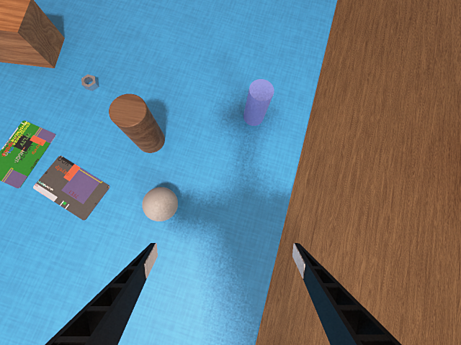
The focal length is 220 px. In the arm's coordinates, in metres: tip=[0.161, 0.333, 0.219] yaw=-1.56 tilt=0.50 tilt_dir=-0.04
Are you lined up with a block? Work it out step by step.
Block: at (28, 35)
Going straight down, the gripper lands at: (222, 239)
Gap right in the image ≈ -0.260 m
Gap up in the image ≈ 0.260 m
Image right, in the arm's axes = (cos(yaw), sin(yaw)) = (cos(-1.56), sin(-1.56)) = (0.011, -1.000)
Image up, in the arm's axes = (-sin(yaw), cos(yaw)) = (1.000, 0.011)
Move = gap right · image right + gap up · image up = -0.260 · (0.011, -1.000) + 0.260 · (1.000, 0.011) = (0.257, 0.263) m
Goal = tip + move = (0.161, 0.333) + (0.257, 0.263) = (0.418, 0.596) m
Length of the move = √(0.257² + 0.263²) = 0.368 m
Lined up (within 0.02 m)? 0.368 ≥ 0.02, so no
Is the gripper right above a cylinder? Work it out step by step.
Cylinder: at (137, 122)
Going straight down, the gripper lands at: (222, 239)
Gap right in the image ≈ -0.094 m
Gap up in the image ≈ 0.123 m
Image right, in the arm's axes = (cos(yaw), sin(yaw)) = (cos(-1.56), sin(-1.56)) = (0.011, -1.000)
Image up, in the arm's axes = (-sin(yaw), cos(yaw)) = (1.000, 0.011)
Move = gap right · image right + gap up · image up = -0.094 · (0.011, -1.000) + 0.123 · (1.000, 0.011) = (0.122, 0.095) m
Goal = tip + move = (0.161, 0.333) + (0.122, 0.095) = (0.283, 0.428) m
Length of the move = √(0.122² + 0.095²) = 0.155 m
Lined up (within 0.02 m)? 0.155 ≥ 0.02, so no
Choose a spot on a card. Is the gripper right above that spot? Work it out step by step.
Card: at (71, 187)
Going straight down, the gripper lands at: (222, 239)
Gap right in the image ≈ -0.203 m
Gap up in the image ≈ 0.066 m
Image right, in the arm's axes = (cos(yaw), sin(yaw)) = (cos(-1.56), sin(-1.56)) = (0.011, -1.000)
Image up, in the arm's axes = (-sin(yaw), cos(yaw)) = (1.000, 0.011)
Move = gap right · image right + gap up · image up = -0.203 · (0.011, -1.000) + 0.066 · (1.000, 0.011) = (0.064, 0.204) m
Goal = tip + move = (0.161, 0.333) + (0.064, 0.204) = (0.225, 0.537) m
Length of the move = √(0.064² + 0.204²) = 0.214 m
Lined up (within 0.02 m)? 0.214 ≥ 0.02, so no
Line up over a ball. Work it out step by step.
Ball: at (160, 204)
Going straight down, the gripper lands at: (222, 239)
Gap right in the image ≈ -0.074 m
Gap up in the image ≈ 0.041 m
Image right, in the arm's axes = (cos(yaw), sin(yaw)) = (cos(-1.56), sin(-1.56)) = (0.011, -1.000)
Image up, in the arm's axes = (-sin(yaw), cos(yaw)) = (1.000, 0.011)
Move = gap right · image right + gap up · image up = -0.074 · (0.011, -1.000) + 0.041 · (1.000, 0.011) = (0.040, 0.074) m
Goal = tip + move = (0.161, 0.333) + (0.040, 0.074) = (0.201, 0.407) m
Length of the move = √(0.040² + 0.074²) = 0.084 m
Lined up to begin with (within 0.02 m)? 0.084 ≥ 0.02, so no
